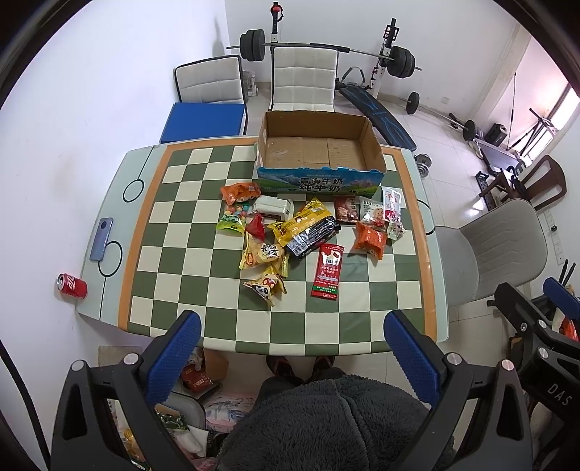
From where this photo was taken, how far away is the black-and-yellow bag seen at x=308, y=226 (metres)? 0.538 metres
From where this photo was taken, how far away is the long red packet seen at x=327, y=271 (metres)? 0.528 metres
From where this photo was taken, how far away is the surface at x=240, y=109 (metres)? 1.067 metres
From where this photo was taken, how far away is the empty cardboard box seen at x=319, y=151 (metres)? 0.673 metres
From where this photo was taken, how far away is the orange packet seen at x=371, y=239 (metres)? 0.527 metres
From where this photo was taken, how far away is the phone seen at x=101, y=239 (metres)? 0.546 metres
